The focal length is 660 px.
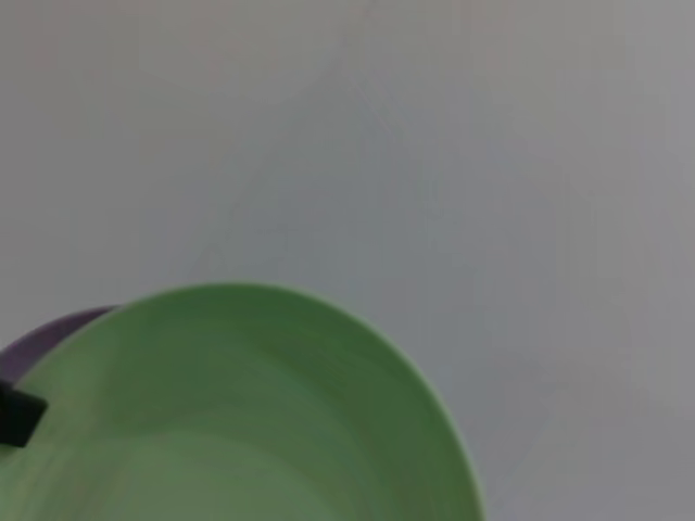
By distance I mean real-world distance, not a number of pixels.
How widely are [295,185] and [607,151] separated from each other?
0.925 ft

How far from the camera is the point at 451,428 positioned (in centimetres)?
51.0

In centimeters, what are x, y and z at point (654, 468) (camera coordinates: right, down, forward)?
(21.4, 14.7, 47.4)

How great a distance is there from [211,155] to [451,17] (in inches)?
10.98

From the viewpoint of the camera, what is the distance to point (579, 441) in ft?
1.61

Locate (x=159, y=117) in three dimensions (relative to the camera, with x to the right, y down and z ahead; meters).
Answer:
(-0.199, -0.147, 0.674)

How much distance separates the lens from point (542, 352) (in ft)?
1.71

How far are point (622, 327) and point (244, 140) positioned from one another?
15.26 inches

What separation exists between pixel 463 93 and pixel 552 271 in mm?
199

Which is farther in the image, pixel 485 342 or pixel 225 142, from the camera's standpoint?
pixel 225 142

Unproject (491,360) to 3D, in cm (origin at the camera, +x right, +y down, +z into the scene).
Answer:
(10.9, 7.9, 52.6)

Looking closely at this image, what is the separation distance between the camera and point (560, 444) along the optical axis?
49.2 centimetres

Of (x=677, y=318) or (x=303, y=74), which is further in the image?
(x=303, y=74)

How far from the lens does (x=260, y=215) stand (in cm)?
62.1

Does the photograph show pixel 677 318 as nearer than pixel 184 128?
Yes

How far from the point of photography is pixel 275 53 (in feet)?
2.26

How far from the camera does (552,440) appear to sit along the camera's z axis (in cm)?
49.4

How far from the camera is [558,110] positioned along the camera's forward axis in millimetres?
603

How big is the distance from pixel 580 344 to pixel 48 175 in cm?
52.5

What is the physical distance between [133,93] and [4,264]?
0.21 meters

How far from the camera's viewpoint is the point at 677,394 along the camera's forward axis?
49.0 centimetres
